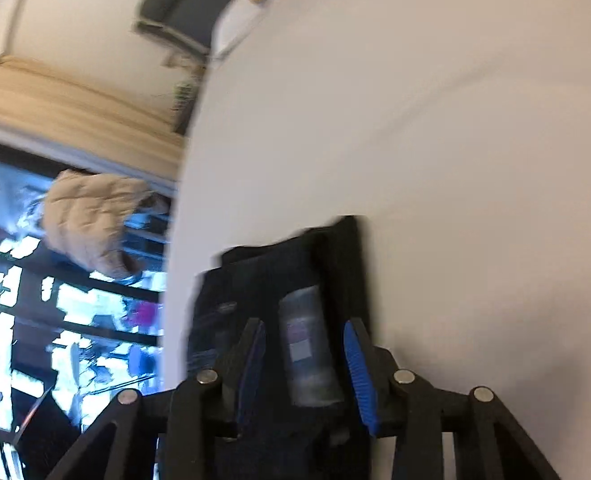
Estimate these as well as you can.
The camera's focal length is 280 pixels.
How far does point x=526, y=327 lie from the point of view of this shot (centimeters)? Answer: 9.4 cm.
Please report the distance between the lens and point x=214, y=414. (Unit: centimeters) Answer: 6.2 cm.
checking depth order, point x=139, y=295 or point x=457, y=293 nearer the camera? Answer: Point x=457, y=293.
Looking at this photo, what's the depth of point x=402, y=94 (centimeters)? Answer: 20.3 cm.
So how far away from us is point x=117, y=314 in this picture (centimeters)? Answer: 238.6 cm.
